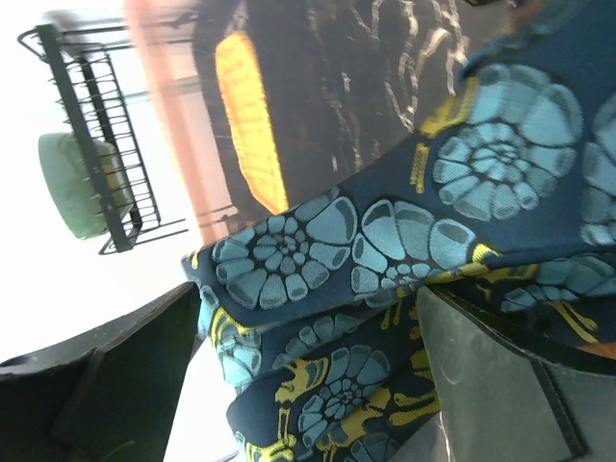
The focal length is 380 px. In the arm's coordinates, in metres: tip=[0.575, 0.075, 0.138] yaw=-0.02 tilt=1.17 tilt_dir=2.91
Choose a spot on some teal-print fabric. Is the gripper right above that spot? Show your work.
Teal-print fabric: pixel (491, 204)
Where the gripper would land: (307, 284)
Offset right in the picture ≈ 0.037 m
Offset up in the picture ≈ 0.050 m
Picture right, in the arm's axes = (cos(yaw), sin(yaw)) = (cos(-0.02), sin(-0.02)) = (1.000, -0.020)
Picture up, in the arm's axes = (-sin(yaw), cos(yaw)) = (0.020, 1.000)
Move = offset right × picture right + offset up × picture up = 0.037 × (1.000, -0.020) + 0.050 × (0.020, 1.000) = (0.038, 0.049) m
Goal = tip + move = (0.575, 0.075) + (0.038, 0.049) = (0.613, 0.124) m
Length of the move = √(0.038² + 0.049²) = 0.062 m
Lined up (within 0.02 m)? 0.062 ≥ 0.02, so no
